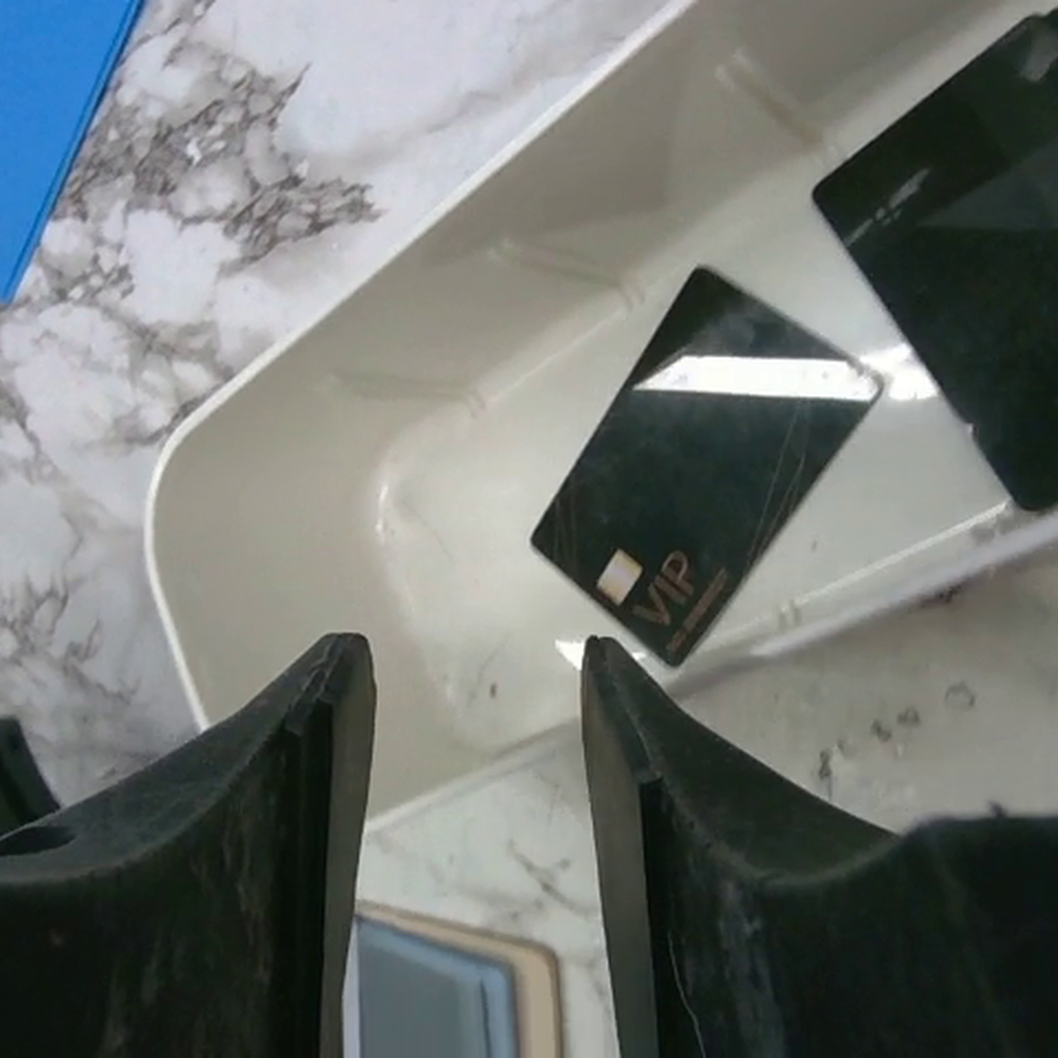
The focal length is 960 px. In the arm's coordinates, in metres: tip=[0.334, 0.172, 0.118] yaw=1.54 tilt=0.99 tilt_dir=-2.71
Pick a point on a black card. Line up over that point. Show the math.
Black card: at (746, 397)
Going straight down, the gripper lands at: (724, 603)
Offset right in the image ≈ 0.006 m
Offset up in the image ≈ 0.049 m
Image right, in the arm's axes = (cos(yaw), sin(yaw)) = (cos(1.54), sin(1.54)) = (0.031, 1.000)
Image up, in the arm's axes = (-sin(yaw), cos(yaw)) = (-1.000, 0.031)
Move = offset right × image right + offset up × image up = 0.006 × (0.031, 1.000) + 0.049 × (-1.000, 0.031) = (-0.049, 0.008) m
Target = tip + move = (0.334, 0.172) + (-0.049, 0.008) = (0.285, 0.180) m
Distance to move = √((-0.049)² + 0.008²) = 0.050 m
Lined up before moving (within 0.02 m)? 0.050 ≥ 0.02, so no
